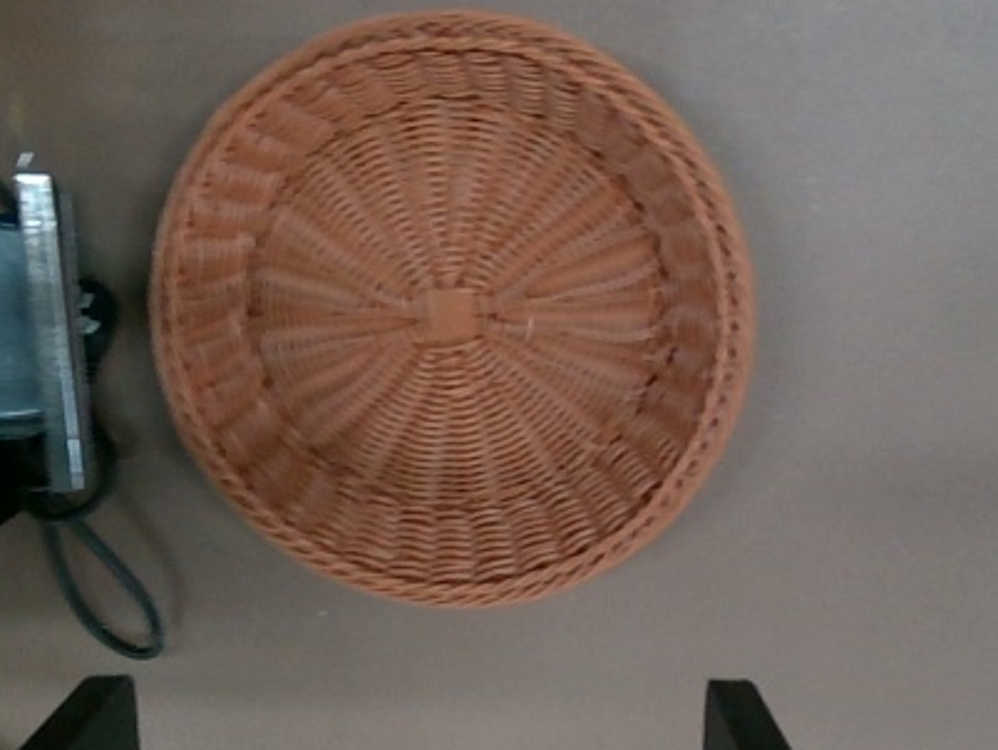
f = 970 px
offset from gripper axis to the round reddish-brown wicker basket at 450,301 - left 0.012 meters / up 0.037 meters
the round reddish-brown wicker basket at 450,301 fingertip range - 0.353 meters
